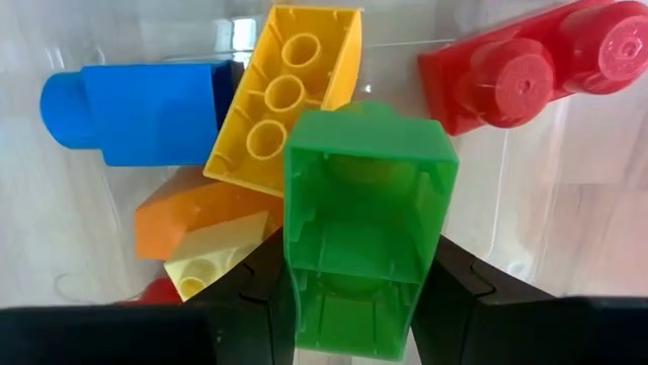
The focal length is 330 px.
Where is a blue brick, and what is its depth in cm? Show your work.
Pixel: (143, 113)
Endpoints: (137, 64), (140, 166)
Size in pixels = √((140 - 137)² + (166 - 64)²) = 102 px
Real size ≈ 3.3 cm
Distance from the camera = focal length × real size / size in pixels = 330 × 3.3 / 102 = 10.7 cm
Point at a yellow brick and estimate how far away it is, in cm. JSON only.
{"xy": [289, 92], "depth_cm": 10.0}
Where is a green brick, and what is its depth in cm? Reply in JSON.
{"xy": [359, 228], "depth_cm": 8.0}
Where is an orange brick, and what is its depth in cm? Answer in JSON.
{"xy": [193, 217], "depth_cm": 11.2}
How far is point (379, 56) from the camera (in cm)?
13.1
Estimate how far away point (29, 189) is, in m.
0.145
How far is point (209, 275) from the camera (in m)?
0.101
